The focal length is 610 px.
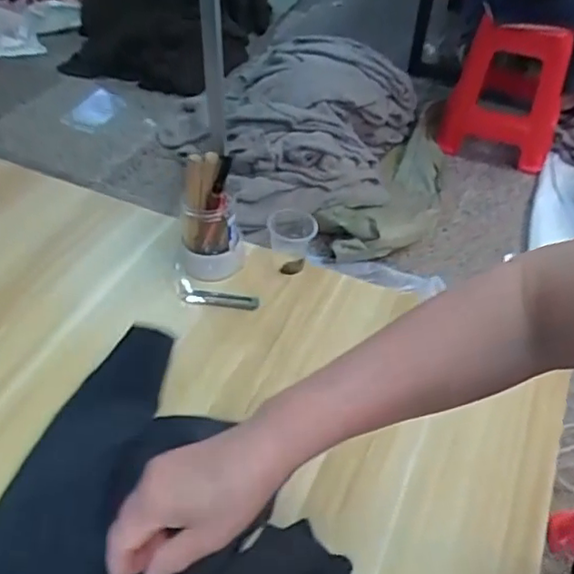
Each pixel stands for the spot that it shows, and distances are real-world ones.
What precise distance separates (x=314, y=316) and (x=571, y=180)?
1.795 metres

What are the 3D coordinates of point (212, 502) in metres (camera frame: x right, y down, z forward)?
(-0.044, 0.127, 0.362)

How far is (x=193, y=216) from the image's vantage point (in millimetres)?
787

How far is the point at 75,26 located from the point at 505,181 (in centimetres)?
186.7

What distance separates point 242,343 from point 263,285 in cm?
9.8

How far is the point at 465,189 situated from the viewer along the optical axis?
2.209m

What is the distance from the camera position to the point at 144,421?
671mm

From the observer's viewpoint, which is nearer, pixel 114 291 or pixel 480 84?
pixel 114 291

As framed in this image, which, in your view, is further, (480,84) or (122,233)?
(480,84)

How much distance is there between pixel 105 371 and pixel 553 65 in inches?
81.42

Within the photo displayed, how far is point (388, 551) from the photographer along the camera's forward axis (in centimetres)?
60.7

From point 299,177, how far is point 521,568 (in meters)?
1.514

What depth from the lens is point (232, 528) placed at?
1.204 ft

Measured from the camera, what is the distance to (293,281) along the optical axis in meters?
0.831

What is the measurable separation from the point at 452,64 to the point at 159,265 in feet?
7.508

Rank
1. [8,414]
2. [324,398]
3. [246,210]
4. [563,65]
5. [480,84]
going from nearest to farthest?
[324,398] < [8,414] < [246,210] < [563,65] < [480,84]

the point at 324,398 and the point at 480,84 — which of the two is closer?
the point at 324,398

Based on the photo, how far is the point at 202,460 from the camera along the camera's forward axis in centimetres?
36.8

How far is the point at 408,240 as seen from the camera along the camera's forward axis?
1946 mm

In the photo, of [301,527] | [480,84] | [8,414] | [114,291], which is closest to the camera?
[301,527]

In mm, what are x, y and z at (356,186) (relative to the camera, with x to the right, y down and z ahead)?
(228, -329, 2013)

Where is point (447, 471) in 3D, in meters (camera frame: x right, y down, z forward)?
(0.166, 0.191, 0.634)

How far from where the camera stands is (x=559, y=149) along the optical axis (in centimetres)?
233.3
